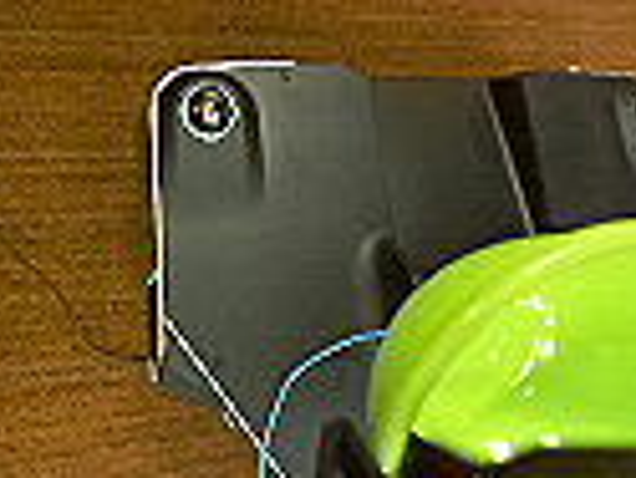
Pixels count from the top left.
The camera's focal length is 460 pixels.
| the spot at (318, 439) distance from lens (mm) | 398 |
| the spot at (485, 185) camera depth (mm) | 552 |
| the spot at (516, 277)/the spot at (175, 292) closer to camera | spot at (516, 277) |
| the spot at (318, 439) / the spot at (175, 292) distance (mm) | 177 |
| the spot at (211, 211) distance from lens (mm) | 424 |
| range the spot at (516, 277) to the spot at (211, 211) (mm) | 346 |
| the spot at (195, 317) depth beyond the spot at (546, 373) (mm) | 254 |
